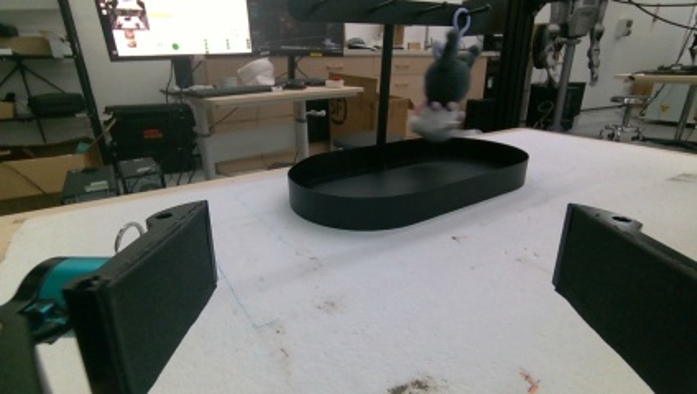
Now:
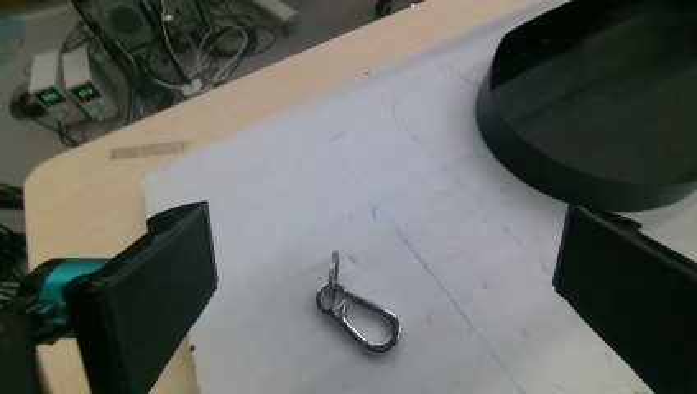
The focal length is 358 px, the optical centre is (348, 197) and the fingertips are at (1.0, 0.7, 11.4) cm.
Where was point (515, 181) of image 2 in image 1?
[300, 219]
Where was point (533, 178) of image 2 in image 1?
[308, 212]
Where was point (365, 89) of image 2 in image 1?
[225, 187]
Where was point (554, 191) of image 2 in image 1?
[323, 220]
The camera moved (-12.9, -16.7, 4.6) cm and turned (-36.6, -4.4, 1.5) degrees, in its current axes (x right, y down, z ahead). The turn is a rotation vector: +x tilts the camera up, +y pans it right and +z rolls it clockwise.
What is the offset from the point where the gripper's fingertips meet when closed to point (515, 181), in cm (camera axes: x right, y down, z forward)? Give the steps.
In image 1: (300, 219)
Lens distortion: small
With the camera's turn undone = (300, 219) rotated by (36.6, 4.4, -1.5) degrees = (320, -34)
Shift in y = -34 − 181 = -215 px
Pixels from centre = -34 − 197 = -231 px
Depth = (focal length × move down − pixels from centre × move ahead) / shift = (358 × (-16.7) − (-231) × 4.6) / (-215) = (-5978.6 − (-1062.6)) / (-215) = -4916 / (-215) = 22.9 cm
Right of the camera = (x − centre x) × depth / focal length = (515 − 348) × 22.9 / 358 = 10.7 cm
Down from the camera = (y − centre y) × depth / focal length = (181 − 197) × 22.9 / 358 = -1.0 cm
From the fingertips = (right, down, depth) − fingertips = (10.7, -1.0, 22.9) − (1.0, 0.7, 11.4) = (9.7, -1.7, 11.5) cm
Would the fingertips close on that exact spot? no
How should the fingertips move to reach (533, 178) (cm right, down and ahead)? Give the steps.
In image 1: (308, 212)
Lens distortion: small
With the camera's turn undone = (308, 212) rotated by (36.6, 4.4, -1.5) degrees = (328, -45)
Shift in y = -45 − 178 = -223 px
Pixels from centre = -45 − 197 = -242 px
Depth = (focal length × move down − pixels from centre × move ahead) / shift = (358 × (-16.7) − (-242) × 4.6) / (-223) = (-5978.6 − (-1113.2)) / (-223) = -4865.4 / (-223) = 21.8 cm
Right of the camera = (x − centre x) × depth / focal length = (533 − 348) × 21.8 / 358 = 11.3 cm
Down from the camera = (y − centre y) × depth / focal length = (178 − 197) × 21.8 / 358 = -1.2 cm
From the fingertips = (right, down, depth) − fingertips = (11.3, -1.2, 21.8) − (1.0, 0.7, 11.4) = (10.3, -1.9, 10.4) cm
Would the fingertips close on that exact spot? no
